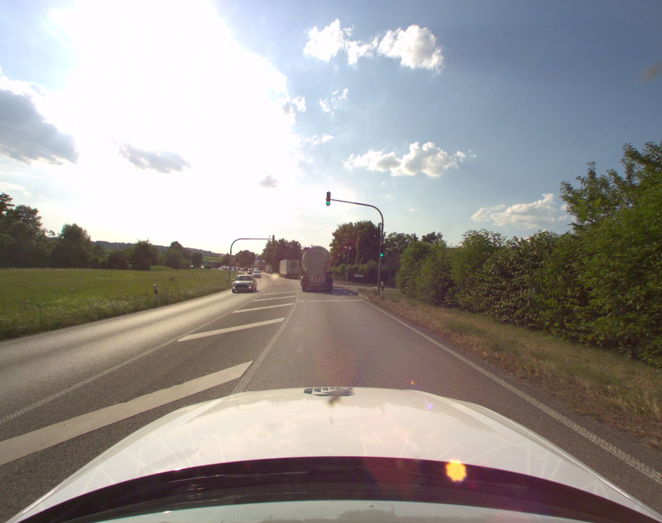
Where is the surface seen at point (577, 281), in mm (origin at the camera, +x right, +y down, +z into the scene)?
(5000, 418, 6304)

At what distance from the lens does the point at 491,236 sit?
13333 millimetres

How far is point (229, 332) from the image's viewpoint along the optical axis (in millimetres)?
7826

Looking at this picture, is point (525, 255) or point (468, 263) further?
point (468, 263)

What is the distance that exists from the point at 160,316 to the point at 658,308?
13322 mm

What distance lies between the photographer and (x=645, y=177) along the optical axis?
8.83m

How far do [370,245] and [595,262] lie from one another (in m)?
42.9

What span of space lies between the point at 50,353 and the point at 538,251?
1198cm

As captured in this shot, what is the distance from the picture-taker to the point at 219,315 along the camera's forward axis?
11.2 m

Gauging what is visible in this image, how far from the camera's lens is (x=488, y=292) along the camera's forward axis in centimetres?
1144

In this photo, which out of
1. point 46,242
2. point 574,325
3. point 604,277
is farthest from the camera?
point 46,242

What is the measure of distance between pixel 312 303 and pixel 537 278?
387 inches

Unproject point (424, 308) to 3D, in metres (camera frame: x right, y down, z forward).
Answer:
(3.79, 1.91, 12.51)

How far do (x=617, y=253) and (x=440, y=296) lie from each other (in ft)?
29.4

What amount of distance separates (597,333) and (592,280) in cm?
113

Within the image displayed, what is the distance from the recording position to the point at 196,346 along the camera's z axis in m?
6.38

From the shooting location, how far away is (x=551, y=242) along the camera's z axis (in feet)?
30.1

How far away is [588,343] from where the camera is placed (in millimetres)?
6299

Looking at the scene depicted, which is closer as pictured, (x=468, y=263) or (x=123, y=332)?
(x=123, y=332)

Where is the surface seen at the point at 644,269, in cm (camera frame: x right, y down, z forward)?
(531, 13, 529)

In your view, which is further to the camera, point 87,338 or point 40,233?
point 40,233

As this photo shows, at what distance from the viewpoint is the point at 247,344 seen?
643 centimetres

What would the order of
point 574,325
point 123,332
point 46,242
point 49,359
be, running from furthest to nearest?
1. point 46,242
2. point 123,332
3. point 574,325
4. point 49,359
